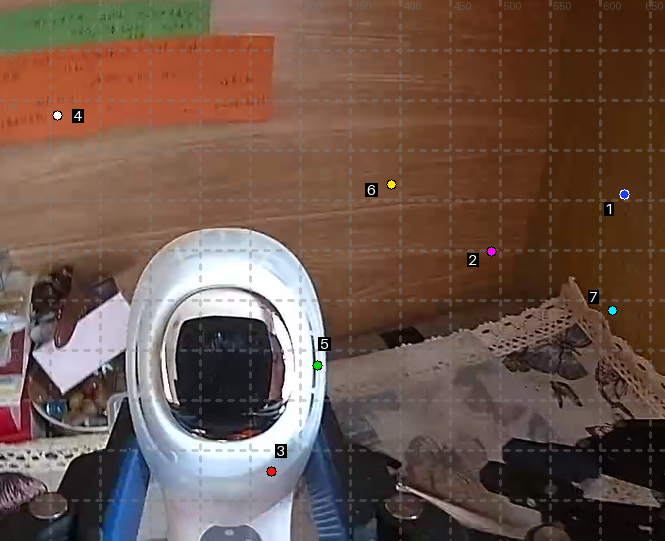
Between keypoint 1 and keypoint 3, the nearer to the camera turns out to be keypoint 3.
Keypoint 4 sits 281 mm from the camera.
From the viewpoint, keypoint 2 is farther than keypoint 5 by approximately 437 mm.
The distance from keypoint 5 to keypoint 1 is 446 mm.
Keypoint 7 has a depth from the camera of 453 mm.
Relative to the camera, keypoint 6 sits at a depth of 435 mm.
